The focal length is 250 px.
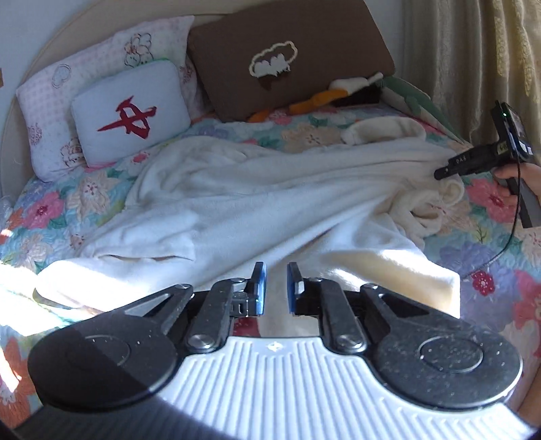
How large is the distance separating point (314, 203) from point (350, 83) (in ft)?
1.768

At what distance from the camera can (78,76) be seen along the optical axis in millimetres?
510

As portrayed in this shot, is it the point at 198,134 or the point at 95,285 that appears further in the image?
the point at 198,134

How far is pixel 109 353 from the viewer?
1.88 inches

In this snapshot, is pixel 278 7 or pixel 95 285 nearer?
pixel 95 285

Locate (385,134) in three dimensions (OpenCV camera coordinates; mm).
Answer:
(232, -155, 475)

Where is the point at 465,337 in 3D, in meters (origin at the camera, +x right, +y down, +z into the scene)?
(0.055, 0.037, 0.050)

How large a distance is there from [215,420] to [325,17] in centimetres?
88.7

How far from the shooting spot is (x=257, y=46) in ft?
2.015

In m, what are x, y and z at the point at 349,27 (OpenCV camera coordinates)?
(0.249, -0.593, 0.648)

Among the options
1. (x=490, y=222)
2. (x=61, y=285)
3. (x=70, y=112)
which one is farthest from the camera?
(x=70, y=112)

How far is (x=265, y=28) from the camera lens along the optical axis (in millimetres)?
603

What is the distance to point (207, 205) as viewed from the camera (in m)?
0.412

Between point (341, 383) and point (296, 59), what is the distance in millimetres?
767

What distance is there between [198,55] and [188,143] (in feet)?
1.013

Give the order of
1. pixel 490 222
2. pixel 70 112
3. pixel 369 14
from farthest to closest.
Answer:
pixel 369 14 > pixel 70 112 > pixel 490 222

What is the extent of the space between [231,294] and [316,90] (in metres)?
0.751

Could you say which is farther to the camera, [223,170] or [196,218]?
[223,170]

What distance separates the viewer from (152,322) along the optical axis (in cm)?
6.4

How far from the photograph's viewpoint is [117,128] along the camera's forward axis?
56.7 cm

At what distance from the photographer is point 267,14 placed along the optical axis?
59.5cm

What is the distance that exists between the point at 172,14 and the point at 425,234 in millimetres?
881

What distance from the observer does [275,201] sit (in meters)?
0.416
